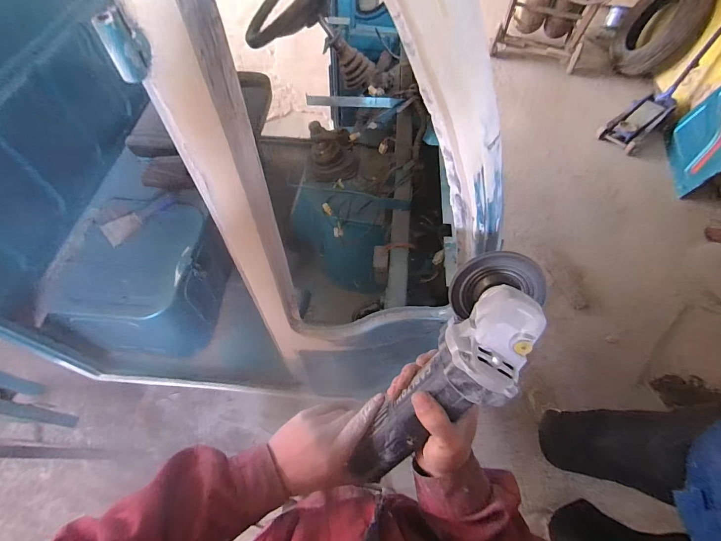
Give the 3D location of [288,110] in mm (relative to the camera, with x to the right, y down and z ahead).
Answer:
(-550, -1217, 2643)

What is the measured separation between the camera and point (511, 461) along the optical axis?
1.426m

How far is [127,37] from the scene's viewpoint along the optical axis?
21.4 cm

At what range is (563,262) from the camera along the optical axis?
2.145 m

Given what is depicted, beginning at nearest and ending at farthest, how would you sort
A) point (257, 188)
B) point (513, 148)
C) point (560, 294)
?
point (257, 188) → point (560, 294) → point (513, 148)

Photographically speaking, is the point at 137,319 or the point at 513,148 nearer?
the point at 137,319

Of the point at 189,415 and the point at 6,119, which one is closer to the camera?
the point at 6,119

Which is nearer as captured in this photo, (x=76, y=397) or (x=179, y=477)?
(x=179, y=477)

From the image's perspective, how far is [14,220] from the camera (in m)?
0.887

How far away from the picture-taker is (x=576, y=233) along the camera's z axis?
208.5 centimetres

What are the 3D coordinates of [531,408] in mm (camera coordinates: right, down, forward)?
(712, 576, 1453)

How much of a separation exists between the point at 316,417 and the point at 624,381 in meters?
1.812

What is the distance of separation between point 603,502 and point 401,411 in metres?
1.306

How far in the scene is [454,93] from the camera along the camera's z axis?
24.1 cm

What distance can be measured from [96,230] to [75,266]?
128 mm

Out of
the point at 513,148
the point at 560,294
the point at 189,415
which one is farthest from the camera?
the point at 513,148

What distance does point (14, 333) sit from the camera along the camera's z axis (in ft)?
2.939

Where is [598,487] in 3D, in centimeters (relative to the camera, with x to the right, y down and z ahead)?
(82.3, 75.1, 120.7)

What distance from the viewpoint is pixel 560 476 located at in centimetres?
133.6

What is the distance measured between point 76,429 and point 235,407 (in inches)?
26.76

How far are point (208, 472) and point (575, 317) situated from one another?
6.466ft

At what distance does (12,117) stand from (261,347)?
2.850 ft

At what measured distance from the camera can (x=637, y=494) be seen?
109.6 cm
